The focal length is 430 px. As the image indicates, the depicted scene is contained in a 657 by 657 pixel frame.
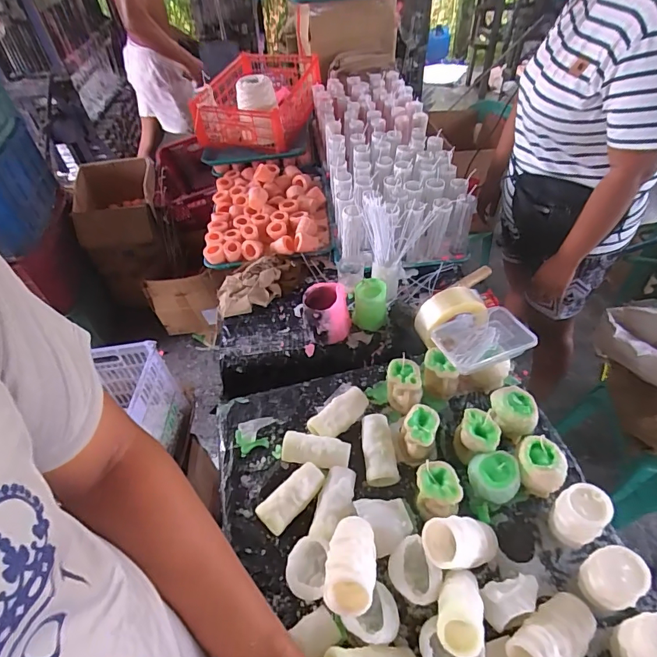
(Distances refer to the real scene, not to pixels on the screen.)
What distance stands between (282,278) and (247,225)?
0.20 meters

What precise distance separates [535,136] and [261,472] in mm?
933

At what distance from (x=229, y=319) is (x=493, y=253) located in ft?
5.23

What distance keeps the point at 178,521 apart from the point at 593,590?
1.716ft

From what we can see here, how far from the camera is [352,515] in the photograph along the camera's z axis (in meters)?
0.65

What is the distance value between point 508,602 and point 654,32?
94.1 cm

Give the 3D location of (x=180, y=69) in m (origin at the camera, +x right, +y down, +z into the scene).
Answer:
(-0.597, -1.046, 1.705)

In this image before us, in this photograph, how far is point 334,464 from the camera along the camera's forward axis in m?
0.73

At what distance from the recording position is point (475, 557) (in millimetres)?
592

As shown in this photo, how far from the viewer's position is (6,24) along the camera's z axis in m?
1.76

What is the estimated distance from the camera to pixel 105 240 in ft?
5.50

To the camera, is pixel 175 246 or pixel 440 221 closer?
pixel 440 221

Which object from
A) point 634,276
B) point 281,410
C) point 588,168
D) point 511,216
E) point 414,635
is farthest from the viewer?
point 634,276

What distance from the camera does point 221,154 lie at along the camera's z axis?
138.8 centimetres

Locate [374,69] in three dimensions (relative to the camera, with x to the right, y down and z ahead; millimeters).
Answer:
(172, -965, 1578)

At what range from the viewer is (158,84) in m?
1.81

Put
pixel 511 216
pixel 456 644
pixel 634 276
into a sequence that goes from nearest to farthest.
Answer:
pixel 456 644
pixel 511 216
pixel 634 276

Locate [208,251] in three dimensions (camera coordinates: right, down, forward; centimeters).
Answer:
(-29.8, -19.4, 107.3)

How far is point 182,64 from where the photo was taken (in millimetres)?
1681

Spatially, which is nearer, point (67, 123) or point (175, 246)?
point (175, 246)

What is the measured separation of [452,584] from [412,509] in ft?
0.46

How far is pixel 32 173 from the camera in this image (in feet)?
4.83

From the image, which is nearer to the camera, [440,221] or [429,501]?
[429,501]
